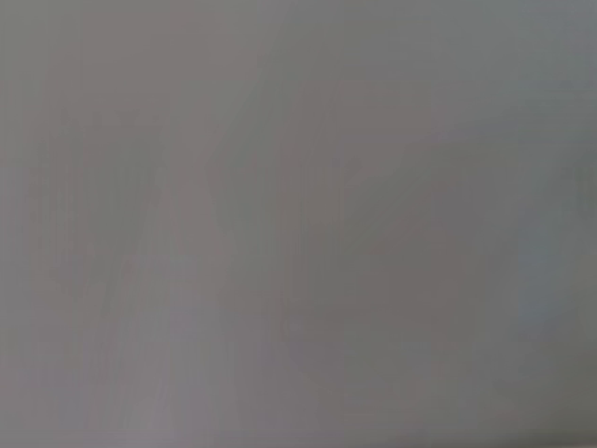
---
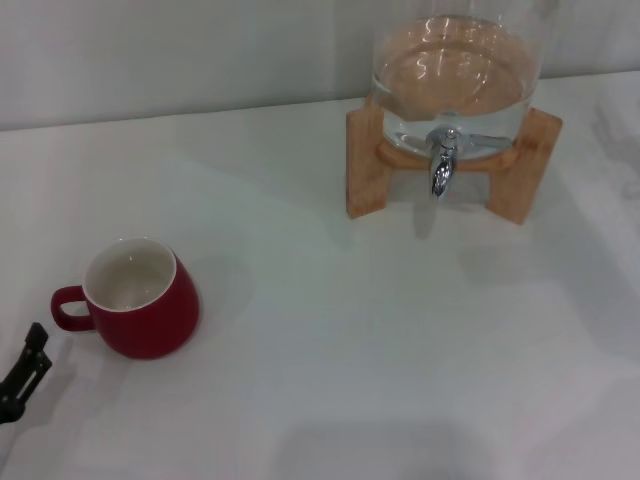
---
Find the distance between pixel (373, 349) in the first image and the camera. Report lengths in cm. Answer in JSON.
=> {"result_cm": 52.9}
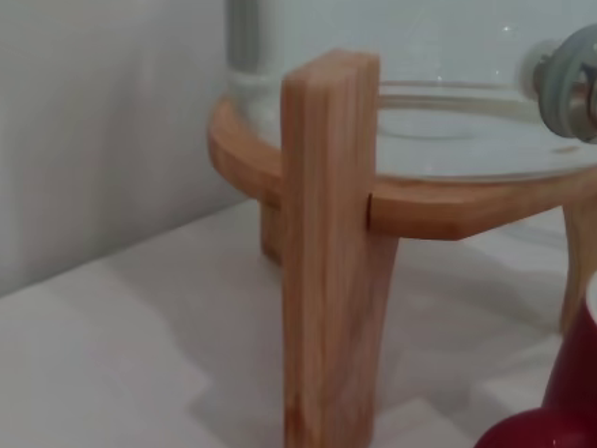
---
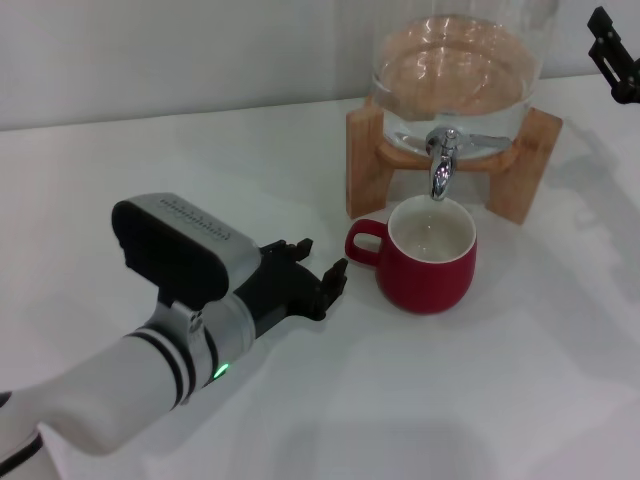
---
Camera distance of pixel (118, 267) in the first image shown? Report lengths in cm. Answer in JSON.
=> {"result_cm": 47.9}
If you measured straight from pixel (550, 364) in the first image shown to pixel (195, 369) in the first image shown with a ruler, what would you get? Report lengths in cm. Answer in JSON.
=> {"result_cm": 23.9}
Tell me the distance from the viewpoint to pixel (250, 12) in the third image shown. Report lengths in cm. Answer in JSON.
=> {"result_cm": 26.3}
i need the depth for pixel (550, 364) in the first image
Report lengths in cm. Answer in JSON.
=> {"result_cm": 56.4}
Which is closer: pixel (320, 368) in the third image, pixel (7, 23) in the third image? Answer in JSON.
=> {"result": "pixel (320, 368) in the third image"}
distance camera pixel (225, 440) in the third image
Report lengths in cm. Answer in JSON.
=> {"result_cm": 29.8}
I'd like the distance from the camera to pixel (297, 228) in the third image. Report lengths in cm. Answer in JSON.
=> {"result_cm": 22.5}
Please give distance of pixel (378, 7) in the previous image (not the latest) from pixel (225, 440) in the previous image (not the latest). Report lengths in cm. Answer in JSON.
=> {"result_cm": 16.0}
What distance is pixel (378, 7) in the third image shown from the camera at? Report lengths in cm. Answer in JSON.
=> {"result_cm": 23.4}
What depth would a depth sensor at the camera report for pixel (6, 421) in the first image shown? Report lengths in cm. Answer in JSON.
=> {"result_cm": 47.0}
